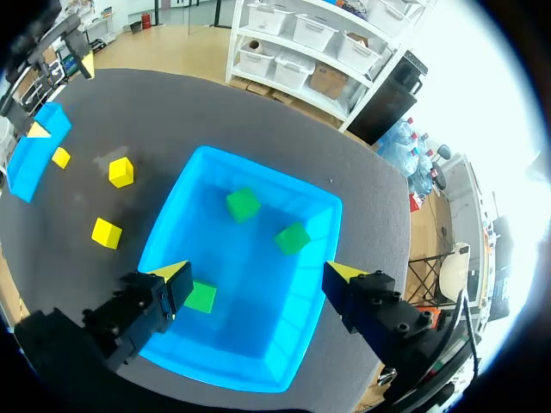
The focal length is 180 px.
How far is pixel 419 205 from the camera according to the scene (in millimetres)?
961

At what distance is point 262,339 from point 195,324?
0.083 meters

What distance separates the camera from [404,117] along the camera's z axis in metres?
1.012

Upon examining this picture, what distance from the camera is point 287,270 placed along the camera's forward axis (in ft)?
0.708

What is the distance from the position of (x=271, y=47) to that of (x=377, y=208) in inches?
54.01

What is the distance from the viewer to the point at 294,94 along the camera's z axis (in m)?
1.271

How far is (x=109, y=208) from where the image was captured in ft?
0.644

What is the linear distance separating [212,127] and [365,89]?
4.597ft

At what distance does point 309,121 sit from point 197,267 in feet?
1.047

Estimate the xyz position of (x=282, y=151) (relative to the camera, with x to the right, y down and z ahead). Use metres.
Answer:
(0.030, -0.082, 0.288)

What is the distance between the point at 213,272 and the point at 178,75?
0.423 m

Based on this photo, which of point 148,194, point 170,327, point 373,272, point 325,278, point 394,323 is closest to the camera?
point 394,323

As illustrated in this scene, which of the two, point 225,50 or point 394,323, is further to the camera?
point 225,50

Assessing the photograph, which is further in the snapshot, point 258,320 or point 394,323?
point 258,320

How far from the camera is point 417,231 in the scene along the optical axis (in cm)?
125.4

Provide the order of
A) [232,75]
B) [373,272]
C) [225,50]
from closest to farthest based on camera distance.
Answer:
[373,272], [232,75], [225,50]

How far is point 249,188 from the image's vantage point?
213 mm

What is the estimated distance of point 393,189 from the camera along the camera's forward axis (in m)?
0.322

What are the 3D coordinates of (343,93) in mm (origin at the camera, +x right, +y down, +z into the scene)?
(691, -949, 1291)

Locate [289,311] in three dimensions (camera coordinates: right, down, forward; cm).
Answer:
(2.9, 12.9, 18.2)

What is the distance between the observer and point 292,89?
4.096 ft

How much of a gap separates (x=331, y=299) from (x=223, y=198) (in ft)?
0.593

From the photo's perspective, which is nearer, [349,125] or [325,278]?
[325,278]
